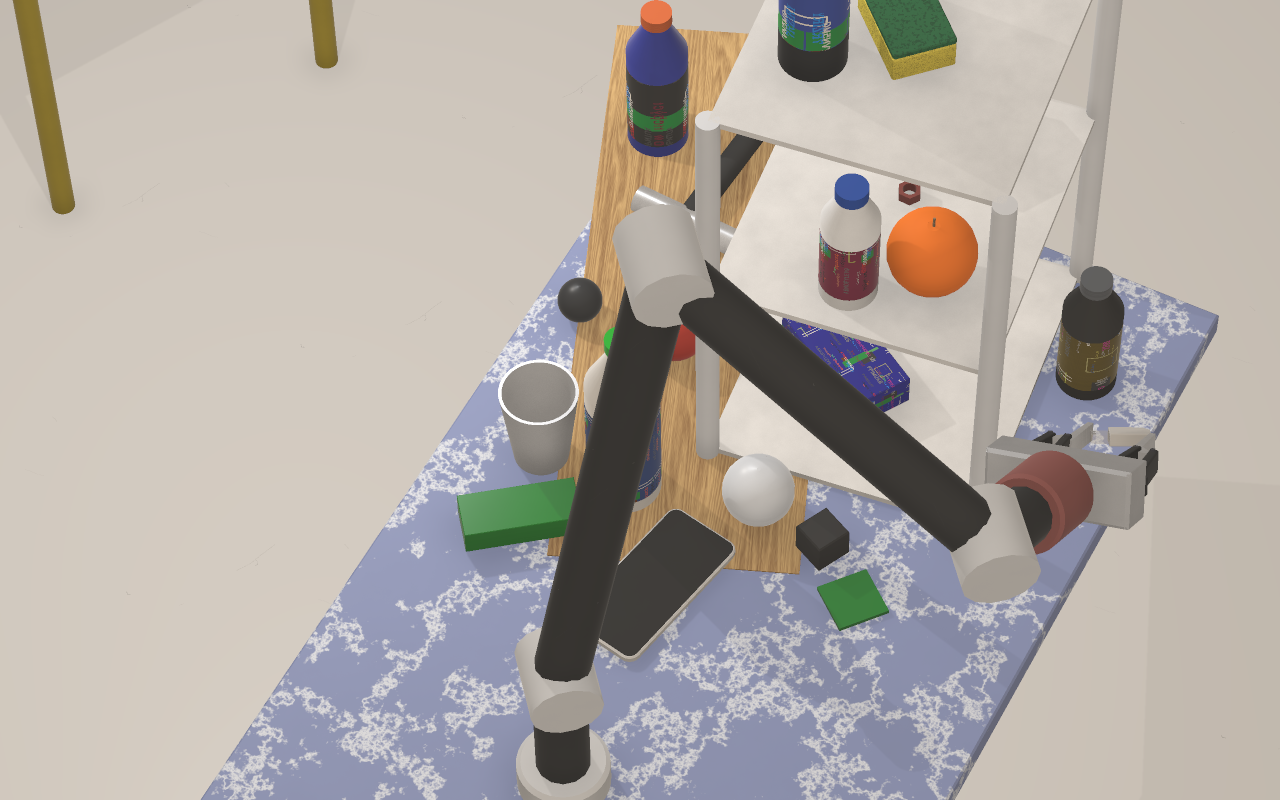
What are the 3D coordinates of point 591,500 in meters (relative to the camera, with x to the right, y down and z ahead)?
(-0.039, 0.080, 3.590)

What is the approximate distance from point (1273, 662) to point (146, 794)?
4.109 ft

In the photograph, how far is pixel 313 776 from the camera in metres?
3.96

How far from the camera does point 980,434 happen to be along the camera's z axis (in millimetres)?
3969

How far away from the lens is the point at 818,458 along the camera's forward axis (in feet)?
13.61

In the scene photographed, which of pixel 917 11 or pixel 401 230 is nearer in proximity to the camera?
pixel 917 11

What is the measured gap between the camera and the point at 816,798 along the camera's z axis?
394.5cm

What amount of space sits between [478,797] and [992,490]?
69.3cm

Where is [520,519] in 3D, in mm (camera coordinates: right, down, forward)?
(-109, 109, 4089)

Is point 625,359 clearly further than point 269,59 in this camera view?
No

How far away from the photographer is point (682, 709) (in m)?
4.00

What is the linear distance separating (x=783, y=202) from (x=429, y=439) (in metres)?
1.23

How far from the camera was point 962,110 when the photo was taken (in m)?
3.78

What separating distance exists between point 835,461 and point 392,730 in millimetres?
491

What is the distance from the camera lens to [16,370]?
206.19 inches

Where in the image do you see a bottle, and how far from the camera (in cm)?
[849, 245], 387.7 cm

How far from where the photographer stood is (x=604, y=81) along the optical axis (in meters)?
5.48

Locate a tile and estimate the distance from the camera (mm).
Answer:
[852, 600], 4061 mm

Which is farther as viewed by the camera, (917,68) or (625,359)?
(917,68)
